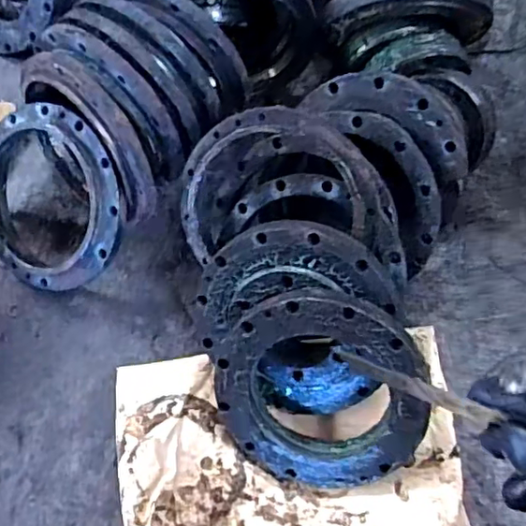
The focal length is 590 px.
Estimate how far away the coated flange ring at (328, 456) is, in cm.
70.7
